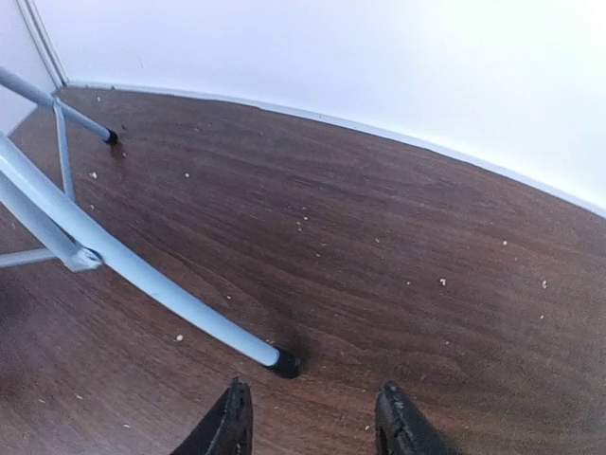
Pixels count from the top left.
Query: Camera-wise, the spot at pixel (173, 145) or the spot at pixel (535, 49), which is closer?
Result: spot at pixel (535, 49)
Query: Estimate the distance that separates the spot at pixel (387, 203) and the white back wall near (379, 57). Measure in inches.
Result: 6
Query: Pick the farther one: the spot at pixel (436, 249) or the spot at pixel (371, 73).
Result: spot at pixel (371, 73)
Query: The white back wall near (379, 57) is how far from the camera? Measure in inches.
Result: 12
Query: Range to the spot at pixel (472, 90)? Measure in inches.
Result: 11
